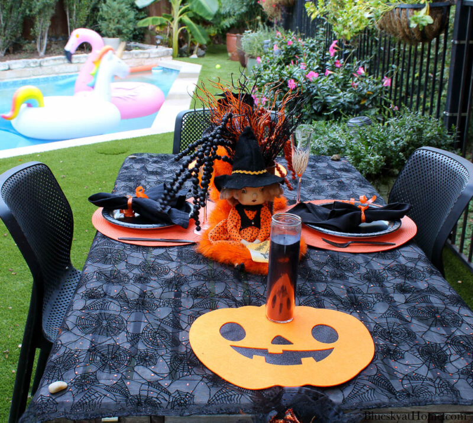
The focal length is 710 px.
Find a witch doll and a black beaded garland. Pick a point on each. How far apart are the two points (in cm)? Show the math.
Witch doll: pixel (242, 207), depth ~ 219.5 cm
Black beaded garland: pixel (200, 166), depth ~ 206.2 cm
Offset in the image plane ~ 17.2 cm
Depth offset = 219.5 - 206.2 = 13.3 cm
Straight-line distance = sqrt(offset in the image plane**2 + depth offset**2) = sqrt(17.2**2 + 13.3**2) = 21.7 cm
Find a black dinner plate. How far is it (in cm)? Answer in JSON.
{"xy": [362, 228], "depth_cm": 233.6}
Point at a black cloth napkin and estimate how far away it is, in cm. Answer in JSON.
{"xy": [346, 214], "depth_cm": 230.0}
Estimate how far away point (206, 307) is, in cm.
193.7
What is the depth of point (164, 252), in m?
2.20
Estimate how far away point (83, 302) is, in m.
1.95
